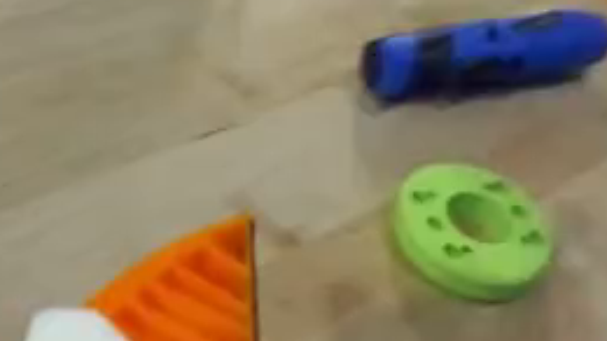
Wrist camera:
<question>What's the 3D distance pixel (38, 96) to pixel (257, 253) in centimeters?</question>
<answer>Approximately 15.8 cm.</answer>
<question>What's the camera's distance to pixel (533, 8) in centimeters?</question>
<answer>Looks like 70.3 cm.</answer>
<question>Work out how far pixel (38, 96) is from the camera's viewpoint. (Unit: centimeters)</question>
<answer>It's roughly 48.0 cm from the lens.</answer>
<question>Say the depth of pixel (257, 253). (Unit: centimeters)</question>
<answer>Approximately 44.1 cm.</answer>
